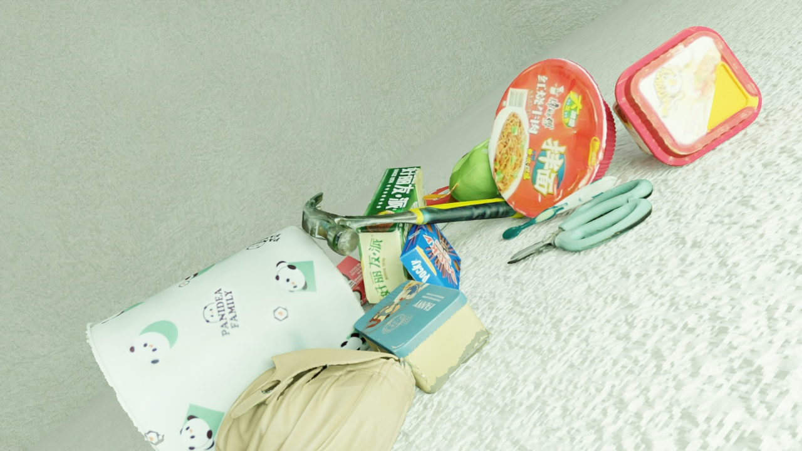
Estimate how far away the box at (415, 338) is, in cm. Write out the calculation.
Opposite edges: (389, 292), (460, 365)
Physical size parallel to the image plane ≈ 10.1 cm
Apparent size = sqrt((460 - 389)^2 + (365 - 292)^2) = 102 px
Focal length ≈ 570 px
Depth = focal length * physical size / apparent size = 570 * 10.1 / 102 = 56.4 cm
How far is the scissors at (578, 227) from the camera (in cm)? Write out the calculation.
Opposite edges: (508, 262), (653, 189)
Physical size parallel to the image plane ≈ 17.3 cm
Apparent size = sqrt((653 - 508)^2 + (262 - 189)^2) = 162 px
Depth = focal length * physical size / apparent size = 570 * 17.3 / 162 = 60.9 cm
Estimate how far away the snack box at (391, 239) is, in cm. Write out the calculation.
Opposite edges: (404, 166), (373, 303)
Physical size parallel to the image plane ≈ 20.6 cm
Apparent size = sqrt((404 - 373)^2 + (303 - 166)^2) = 140 px
Depth = focal length * physical size / apparent size = 570 * 20.6 / 140 = 83.9 cm
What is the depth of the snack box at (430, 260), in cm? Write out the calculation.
Opposite edges: (430, 224), (430, 283)
Physical size parallel to the image plane ≈ 7.5 cm
Apparent size = 283 - 224 = 59 px
Depth = focal length * physical size / apparent size = 570 * 7.5 / 59 = 72.5 cm
